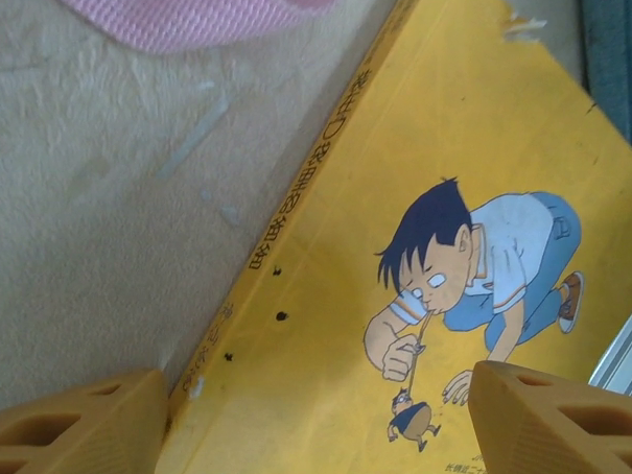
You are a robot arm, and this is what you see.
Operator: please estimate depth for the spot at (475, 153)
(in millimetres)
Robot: 118 mm.
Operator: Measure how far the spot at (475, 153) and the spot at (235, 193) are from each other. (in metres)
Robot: 0.070 m.
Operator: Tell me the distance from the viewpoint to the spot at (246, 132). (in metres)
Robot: 0.099 m.
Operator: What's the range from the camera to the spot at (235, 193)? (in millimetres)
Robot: 101 mm.
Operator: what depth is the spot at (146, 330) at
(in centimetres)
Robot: 9.6 cm.
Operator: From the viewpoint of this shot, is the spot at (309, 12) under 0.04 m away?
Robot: No.
